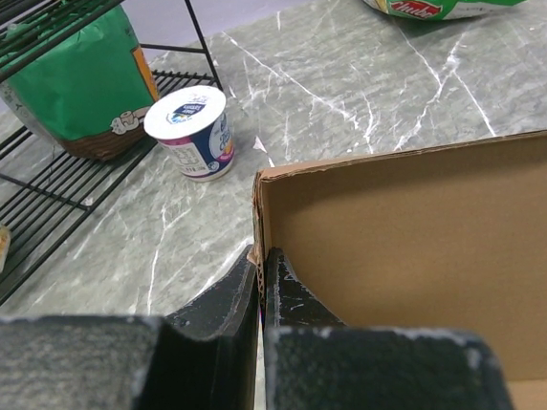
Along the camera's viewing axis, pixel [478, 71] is 15 in out.
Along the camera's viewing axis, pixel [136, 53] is 14 in out.
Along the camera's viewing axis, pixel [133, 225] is 13 in out.
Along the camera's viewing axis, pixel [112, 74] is 14 in out.
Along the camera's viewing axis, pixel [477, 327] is 7 in out.
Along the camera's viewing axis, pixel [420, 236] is 6 in out.
